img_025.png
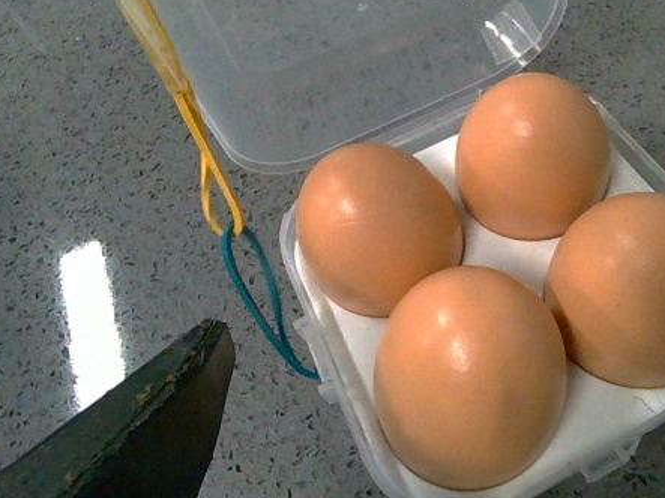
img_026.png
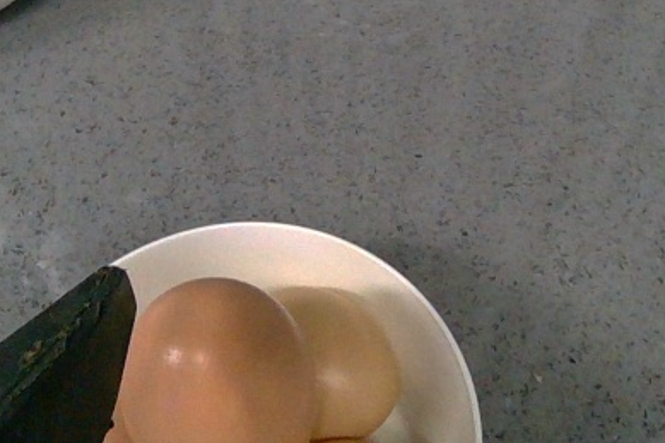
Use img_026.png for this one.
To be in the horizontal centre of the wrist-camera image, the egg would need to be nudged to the right.
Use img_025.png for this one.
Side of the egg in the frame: right.
